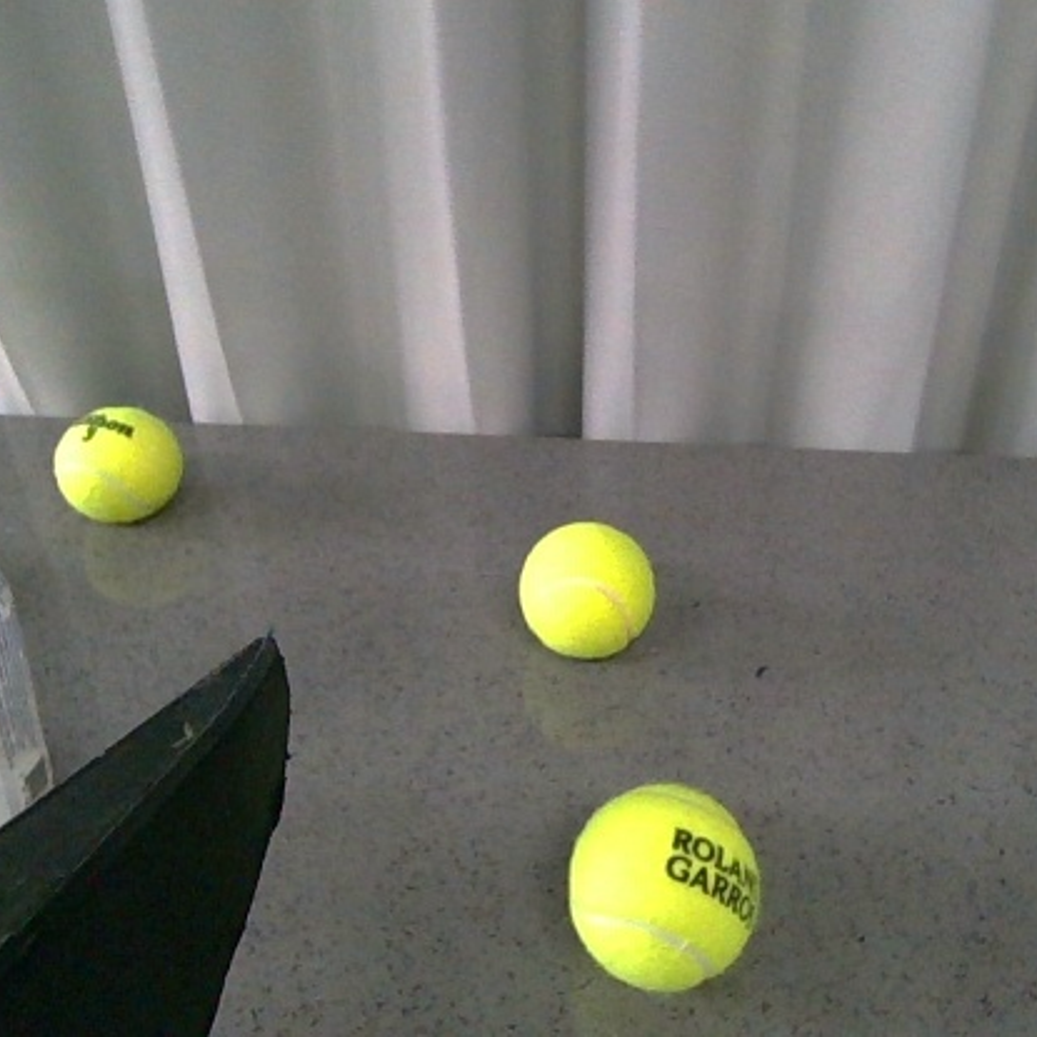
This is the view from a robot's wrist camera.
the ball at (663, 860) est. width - 6.7 cm.
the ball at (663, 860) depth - 33.7 cm.
